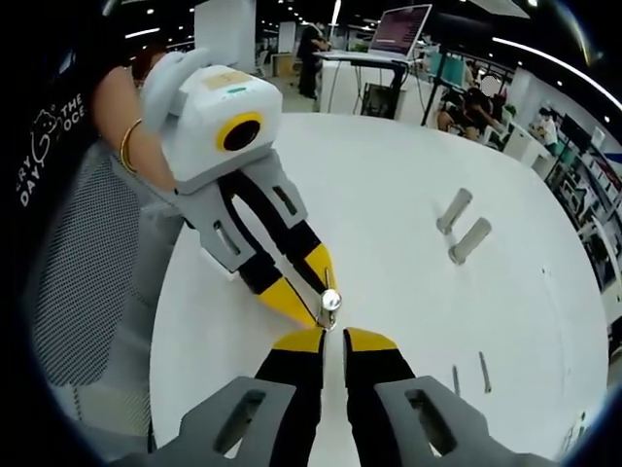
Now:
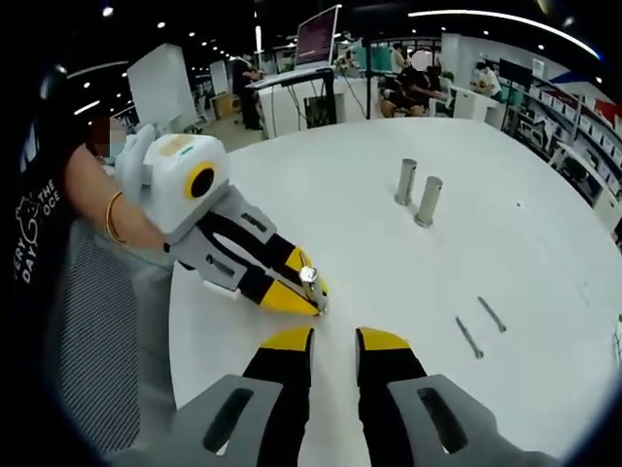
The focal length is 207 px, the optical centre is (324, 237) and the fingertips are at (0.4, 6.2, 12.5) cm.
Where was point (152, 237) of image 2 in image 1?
[162, 179]
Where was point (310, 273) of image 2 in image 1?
[334, 299]
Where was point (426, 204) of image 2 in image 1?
[466, 242]
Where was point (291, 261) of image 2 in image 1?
[311, 258]
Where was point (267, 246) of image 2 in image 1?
[291, 232]
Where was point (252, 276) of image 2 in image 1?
[258, 263]
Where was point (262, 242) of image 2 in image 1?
[287, 226]
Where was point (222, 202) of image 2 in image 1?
[256, 165]
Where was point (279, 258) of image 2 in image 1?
[299, 250]
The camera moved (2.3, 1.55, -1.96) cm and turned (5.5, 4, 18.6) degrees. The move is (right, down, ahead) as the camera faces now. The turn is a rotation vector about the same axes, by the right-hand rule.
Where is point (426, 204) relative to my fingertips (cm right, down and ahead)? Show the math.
Match in image 1: (466, 242)
Lens distortion: too large to triangulate
Depth by eye ≈ 22.6 cm
Right of the camera ≈ 12.3 cm
Down from the camera ≈ -4.0 cm
From the fingertips = (right, down, depth) - fingertips = (12.3, -4.0, 22.6) - (0.4, 6.2, 12.5) = (11.9, -10.2, 10.1) cm
Is that point where the fingertips would close? no
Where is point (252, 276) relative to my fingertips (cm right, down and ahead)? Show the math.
Match in image 1: (258, 263)
Lens distortion: small
Without the rotation = (258, 263) rotated by (-5.5, -4, -18.6) degrees = (256, 307)
Disparity in y = 307 - 276 = 31 px
Pixels from centre = 307 - 237 = 70 px
Depth = (focal length · move down - pixels from centre · move ahead) / disparity = (207 · 1.55 - 70 · (-1.96)) / 31 = (320.85 - (-137.2)) / 31 = 458.05 / 31 = 14.8 cm
Right of the camera ≈ -5.5 cm
Down from the camera ≈ 3.0 cm
From the fingertips = (right, down, depth) - fingertips = (-5.5, 3.0, 14.8) - (0.4, 6.2, 12.5) = (-5.9, -3.2, 2.3) cm
Is that point where the fingertips would close? no
